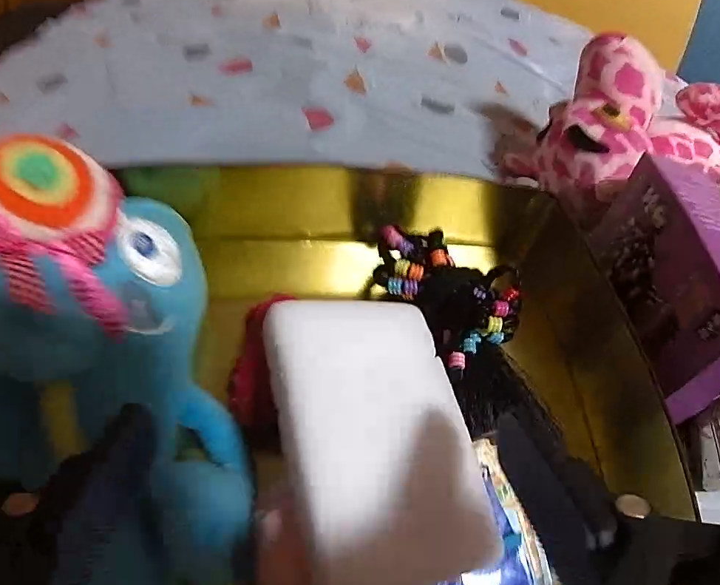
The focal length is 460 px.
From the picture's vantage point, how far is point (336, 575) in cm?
10.2

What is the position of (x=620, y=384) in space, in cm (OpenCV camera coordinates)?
(12.5, 4.4, 18.9)

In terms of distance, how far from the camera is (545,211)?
0.242 m

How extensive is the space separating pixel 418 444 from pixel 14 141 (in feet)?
0.539

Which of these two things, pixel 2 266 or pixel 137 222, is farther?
pixel 137 222

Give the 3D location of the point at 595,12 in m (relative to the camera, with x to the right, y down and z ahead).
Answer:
(0.489, -0.554, 0.700)

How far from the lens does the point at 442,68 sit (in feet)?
1.411

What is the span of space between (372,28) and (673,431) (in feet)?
1.555

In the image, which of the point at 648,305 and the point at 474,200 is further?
the point at 474,200

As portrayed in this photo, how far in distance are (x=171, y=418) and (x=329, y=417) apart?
0.055m

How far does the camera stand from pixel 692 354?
165 mm

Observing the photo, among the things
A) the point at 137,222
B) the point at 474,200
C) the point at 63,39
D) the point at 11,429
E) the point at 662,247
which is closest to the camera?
the point at 11,429

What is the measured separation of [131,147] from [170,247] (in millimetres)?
153

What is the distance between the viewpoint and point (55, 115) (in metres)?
0.286

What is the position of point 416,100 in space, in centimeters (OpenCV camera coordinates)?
(5.1, -16.4, 36.5)

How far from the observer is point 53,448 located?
0.313 ft

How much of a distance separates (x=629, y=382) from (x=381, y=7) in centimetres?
50.2

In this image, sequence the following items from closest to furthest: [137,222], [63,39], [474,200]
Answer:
[137,222] < [474,200] < [63,39]

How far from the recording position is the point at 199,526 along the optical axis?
11.2 centimetres

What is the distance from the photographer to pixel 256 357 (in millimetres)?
160

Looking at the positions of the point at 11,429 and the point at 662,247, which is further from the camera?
the point at 662,247

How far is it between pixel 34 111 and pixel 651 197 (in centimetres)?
44.5

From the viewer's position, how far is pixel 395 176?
8.83 inches
